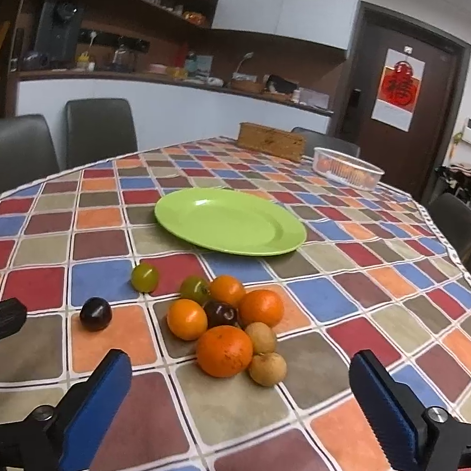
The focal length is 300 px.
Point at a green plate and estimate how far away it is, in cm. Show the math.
Pixel: (224, 220)
Opposite edges: (154, 209), (306, 234)
Apparent size = √((306 - 154)² + (234 - 209)²) = 154 px
Physical size ≈ 21.7 cm
Distance from the camera = focal length × physical size / apparent size = 300 × 21.7 / 154 = 42.3 cm
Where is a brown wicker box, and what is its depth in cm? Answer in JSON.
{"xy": [277, 142], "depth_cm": 102.1}
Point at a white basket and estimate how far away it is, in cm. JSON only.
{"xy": [336, 166], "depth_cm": 89.7}
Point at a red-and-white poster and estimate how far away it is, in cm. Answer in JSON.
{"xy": [403, 72], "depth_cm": 177.4}
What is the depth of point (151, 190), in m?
0.508
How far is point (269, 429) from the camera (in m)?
0.181
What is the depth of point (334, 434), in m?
0.183
